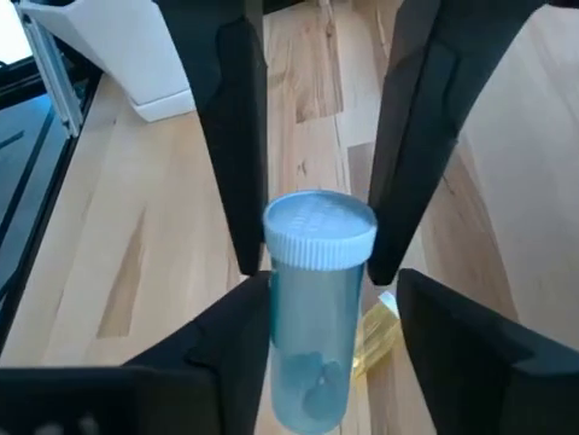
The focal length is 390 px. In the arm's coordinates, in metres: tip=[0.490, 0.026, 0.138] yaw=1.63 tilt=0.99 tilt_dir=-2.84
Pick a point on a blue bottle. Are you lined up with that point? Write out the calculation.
Blue bottle: pixel (317, 221)
Where the gripper would land, going straight down: (341, 283)
Gap right in the image ~ 0.001 m
Gap up in the image ~ 0.004 m
Image right, in the arm's axes = (cos(yaw), sin(yaw)) = (cos(1.63), sin(1.63)) = (-0.059, 0.998)
Image up, in the arm's axes = (-sin(yaw), cos(yaw)) = (-0.998, -0.059)
Move = gap right * image right + gap up * image up = 0.001 * (-0.059, 0.998) + 0.004 * (-0.998, -0.059) = (-0.004, 0.001) m
New position = tip + move = (0.490, 0.026) + (-0.004, 0.001) = (0.486, 0.027) m
Distance to move = sqrt((-0.004)**2 + 0.001**2) = 0.004 m
Lined up (within 0.02 m)? 0.004 < 0.02, so yes
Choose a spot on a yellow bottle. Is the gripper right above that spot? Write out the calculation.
Yellow bottle: pixel (380, 331)
Where the gripper would land, going straight down: (341, 283)
Gap right in the image ~ -0.010 m (measured parallel to the ground, though from here the point appears right of the landing spot)
Gap up in the image ~ 0.026 m (measured parallel to the ground, though from here the point appears below the landing spot)
Image right, in the arm's axes = (cos(yaw), sin(yaw)) = (cos(1.63), sin(1.63)) = (-0.059, 0.998)
Image up, in the arm's axes = (-sin(yaw), cos(yaw)) = (-0.998, -0.059)
Move = gap right * image right + gap up * image up = -0.010 * (-0.059, 0.998) + 0.026 * (-0.998, -0.059) = (-0.025, -0.012) m
New position = tip + move = (0.490, 0.026) + (-0.025, -0.012) = (0.465, 0.014) m
Distance to move = sqrt((-0.025)**2 + (-0.012)**2) = 0.028 m
Lined up (within 0.02 m)? 0.028 >= 0.02, so no
